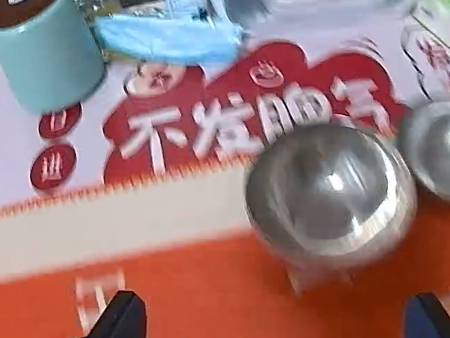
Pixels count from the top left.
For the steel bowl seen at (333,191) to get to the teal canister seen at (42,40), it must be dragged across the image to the left.
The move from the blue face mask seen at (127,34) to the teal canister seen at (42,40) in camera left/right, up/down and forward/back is 0.06 m left, 0.03 m down and 0.08 m back.
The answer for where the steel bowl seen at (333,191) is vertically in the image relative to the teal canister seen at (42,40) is down.
